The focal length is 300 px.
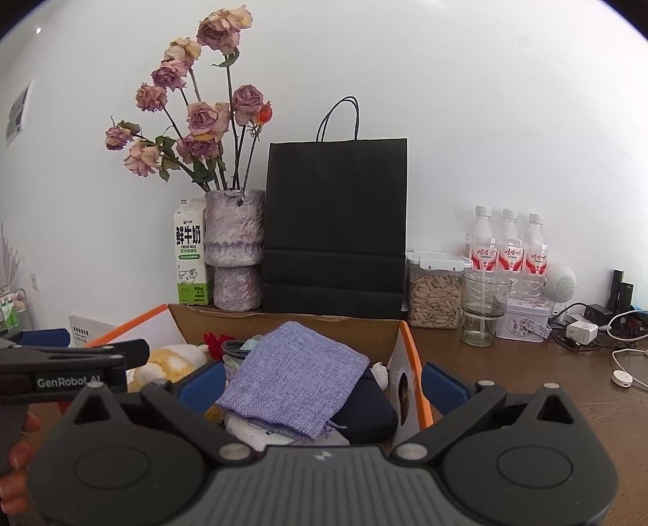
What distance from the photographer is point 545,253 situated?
0.49 m

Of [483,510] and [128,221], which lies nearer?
[483,510]

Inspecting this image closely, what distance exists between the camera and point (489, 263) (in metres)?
0.51

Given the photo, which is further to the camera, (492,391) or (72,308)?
(72,308)

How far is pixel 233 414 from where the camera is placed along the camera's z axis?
215 millimetres

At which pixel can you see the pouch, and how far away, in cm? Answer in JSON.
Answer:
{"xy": [295, 380], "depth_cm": 24.5}

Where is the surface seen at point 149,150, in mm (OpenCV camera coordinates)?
(-329, -267, 450)

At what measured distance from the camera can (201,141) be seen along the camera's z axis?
0.43 metres

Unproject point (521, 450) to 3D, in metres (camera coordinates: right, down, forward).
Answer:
(0.043, 0.034, 0.049)

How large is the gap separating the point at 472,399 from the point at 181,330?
0.42 metres

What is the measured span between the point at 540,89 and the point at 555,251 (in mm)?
385

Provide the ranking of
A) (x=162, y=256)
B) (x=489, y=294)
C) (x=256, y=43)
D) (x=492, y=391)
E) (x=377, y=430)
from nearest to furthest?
(x=492, y=391), (x=377, y=430), (x=489, y=294), (x=256, y=43), (x=162, y=256)

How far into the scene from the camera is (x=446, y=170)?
544 mm

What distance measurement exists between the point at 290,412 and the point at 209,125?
456 millimetres

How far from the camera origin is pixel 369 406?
0.837ft

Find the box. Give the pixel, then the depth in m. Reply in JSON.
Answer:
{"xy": [283, 328], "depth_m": 0.312}

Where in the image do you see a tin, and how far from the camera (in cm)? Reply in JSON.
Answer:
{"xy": [525, 321], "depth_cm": 44.7}

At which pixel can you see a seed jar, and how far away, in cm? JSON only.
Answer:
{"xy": [435, 296], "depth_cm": 50.6}

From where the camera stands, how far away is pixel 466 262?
0.48 meters

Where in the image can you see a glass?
(484, 308)

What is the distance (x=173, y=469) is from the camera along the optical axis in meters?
0.05

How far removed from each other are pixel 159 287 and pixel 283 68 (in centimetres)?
66.4
